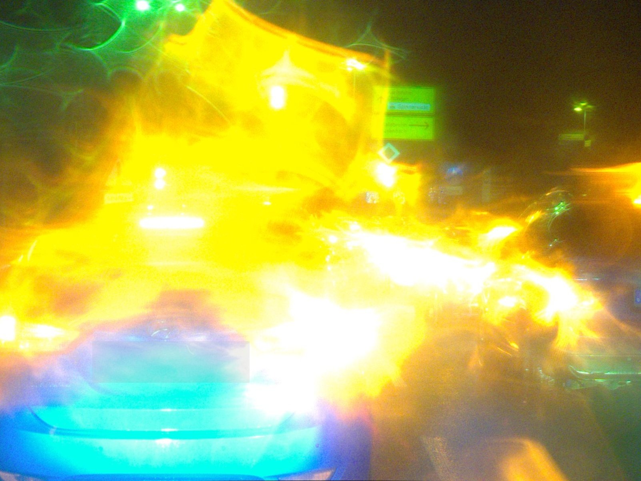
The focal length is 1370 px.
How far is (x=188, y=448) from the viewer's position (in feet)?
18.2

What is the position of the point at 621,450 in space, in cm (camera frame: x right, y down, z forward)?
(203, 141, 930)

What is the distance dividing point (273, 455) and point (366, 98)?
147 ft

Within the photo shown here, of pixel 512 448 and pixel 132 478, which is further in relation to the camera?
pixel 512 448

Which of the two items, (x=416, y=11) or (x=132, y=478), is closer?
(x=132, y=478)

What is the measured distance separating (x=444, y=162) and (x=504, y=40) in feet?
16.0

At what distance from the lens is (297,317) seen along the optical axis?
565cm

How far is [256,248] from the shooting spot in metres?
5.80

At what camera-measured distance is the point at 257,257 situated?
570 cm

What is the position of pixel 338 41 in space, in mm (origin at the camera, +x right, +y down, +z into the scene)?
(644, -7153, 49611)

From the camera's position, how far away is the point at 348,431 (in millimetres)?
5646

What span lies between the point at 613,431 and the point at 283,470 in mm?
4837

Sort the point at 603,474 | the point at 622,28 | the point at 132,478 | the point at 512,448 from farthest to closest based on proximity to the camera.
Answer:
the point at 622,28
the point at 512,448
the point at 603,474
the point at 132,478

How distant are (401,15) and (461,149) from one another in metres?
5.27

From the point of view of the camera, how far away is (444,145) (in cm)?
4994

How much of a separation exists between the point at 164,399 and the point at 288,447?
0.54m

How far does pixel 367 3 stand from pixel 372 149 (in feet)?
17.1

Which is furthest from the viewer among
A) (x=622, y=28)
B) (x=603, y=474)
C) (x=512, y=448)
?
(x=622, y=28)

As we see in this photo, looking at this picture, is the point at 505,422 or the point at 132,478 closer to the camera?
the point at 132,478

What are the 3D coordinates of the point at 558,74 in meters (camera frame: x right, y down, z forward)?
(8.47, -5.85, 48.92)

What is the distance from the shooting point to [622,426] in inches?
386

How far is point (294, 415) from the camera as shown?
563cm

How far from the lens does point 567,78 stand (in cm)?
4877
